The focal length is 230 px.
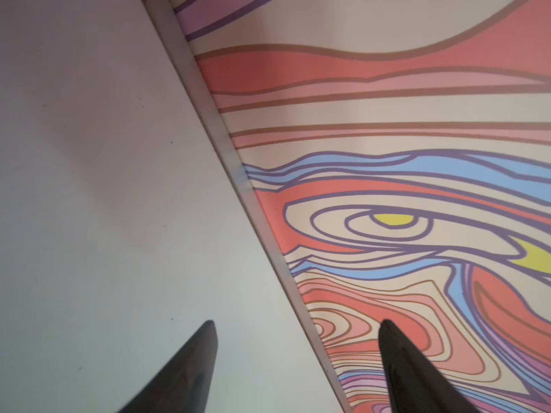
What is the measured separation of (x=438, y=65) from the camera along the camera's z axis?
0.125 meters

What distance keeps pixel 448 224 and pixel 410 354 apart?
0.148 meters

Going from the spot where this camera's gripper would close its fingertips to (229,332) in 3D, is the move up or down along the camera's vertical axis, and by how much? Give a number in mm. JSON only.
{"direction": "down", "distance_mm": 58}

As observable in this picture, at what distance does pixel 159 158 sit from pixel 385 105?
0.520 feet

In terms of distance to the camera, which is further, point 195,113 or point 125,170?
point 195,113

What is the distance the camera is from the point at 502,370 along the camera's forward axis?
239mm

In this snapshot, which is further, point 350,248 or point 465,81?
point 350,248

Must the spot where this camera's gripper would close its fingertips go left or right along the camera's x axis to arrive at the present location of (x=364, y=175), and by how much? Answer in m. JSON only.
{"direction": "right", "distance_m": 0.066}

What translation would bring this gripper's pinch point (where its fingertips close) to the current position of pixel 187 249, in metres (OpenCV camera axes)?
(-0.075, -0.019, 0.087)

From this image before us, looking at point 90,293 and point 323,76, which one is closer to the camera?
point 90,293

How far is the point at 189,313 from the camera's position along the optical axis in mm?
185

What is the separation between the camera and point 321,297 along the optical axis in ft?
1.067

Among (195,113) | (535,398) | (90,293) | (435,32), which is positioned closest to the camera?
(435,32)

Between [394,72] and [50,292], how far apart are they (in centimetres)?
22.1

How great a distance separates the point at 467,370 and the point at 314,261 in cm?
22.9

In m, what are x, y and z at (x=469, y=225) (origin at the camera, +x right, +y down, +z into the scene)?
(0.153, 0.014, 0.168)

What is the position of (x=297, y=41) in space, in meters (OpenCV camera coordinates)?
(0.016, -0.106, 0.156)

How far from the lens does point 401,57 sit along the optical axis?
13.2 centimetres

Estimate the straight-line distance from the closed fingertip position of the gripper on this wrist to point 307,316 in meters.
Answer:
0.282

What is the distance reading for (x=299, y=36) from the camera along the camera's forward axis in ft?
0.504

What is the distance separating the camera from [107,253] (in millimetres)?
144

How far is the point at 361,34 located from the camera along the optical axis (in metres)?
0.135

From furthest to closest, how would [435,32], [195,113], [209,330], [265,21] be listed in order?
[195,113]
[265,21]
[435,32]
[209,330]

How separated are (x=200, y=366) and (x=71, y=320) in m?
0.095

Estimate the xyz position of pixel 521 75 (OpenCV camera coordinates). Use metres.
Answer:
(0.131, -0.065, 0.110)

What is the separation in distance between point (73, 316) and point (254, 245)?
0.139 metres

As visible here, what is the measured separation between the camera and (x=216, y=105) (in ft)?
0.725
